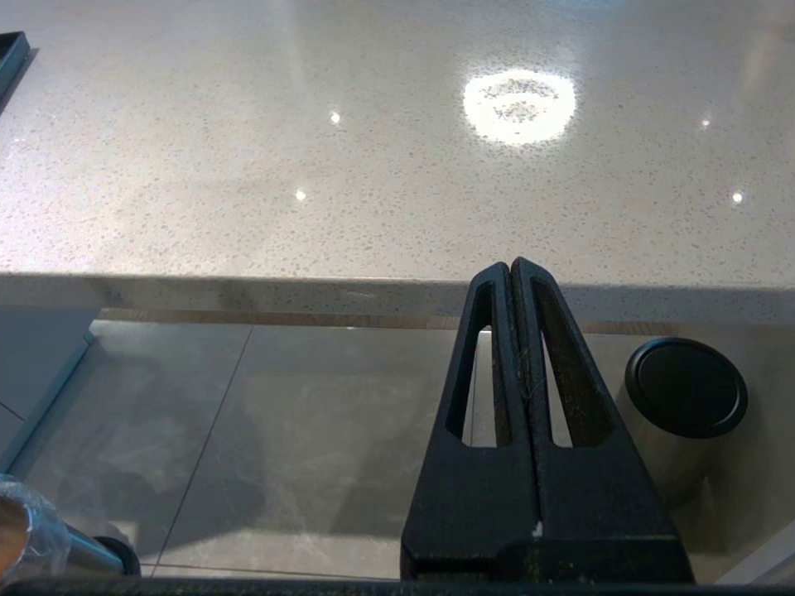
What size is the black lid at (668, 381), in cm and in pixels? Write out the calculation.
Real span ≈ 19.9 cm
Opposite edges: (627, 368), (745, 407)
Apparent span = √((745 - 627)² + (407 - 368)²) = 124 px
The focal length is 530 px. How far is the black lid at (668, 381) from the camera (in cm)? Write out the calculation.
Distance = focal length · real span / apparent span = 530 · 19.9 / 124 = 85.1 cm
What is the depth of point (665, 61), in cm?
55.6
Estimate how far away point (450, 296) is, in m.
0.366
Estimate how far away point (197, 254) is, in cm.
38.4
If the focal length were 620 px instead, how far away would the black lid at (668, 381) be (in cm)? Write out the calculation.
Distance = focal length · real span / apparent span = 620 · 19.9 / 124 = 99.5 cm
